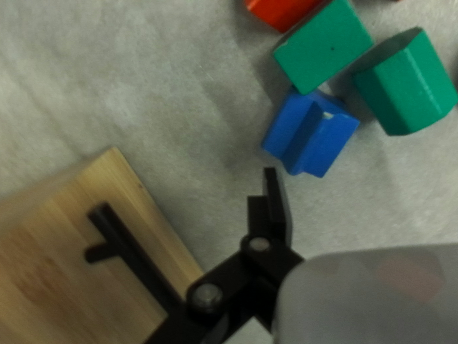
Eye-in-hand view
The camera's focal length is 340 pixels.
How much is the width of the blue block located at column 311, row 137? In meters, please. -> 0.040 m
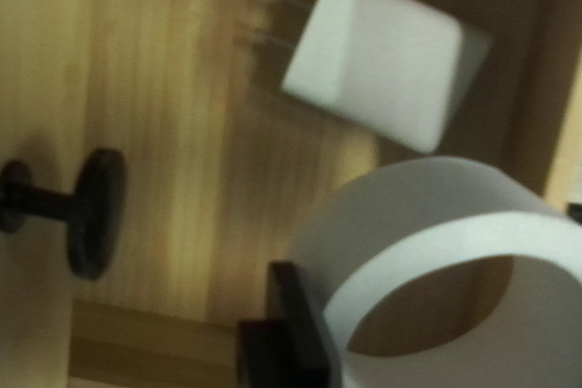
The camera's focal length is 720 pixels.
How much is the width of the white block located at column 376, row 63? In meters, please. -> 0.053 m
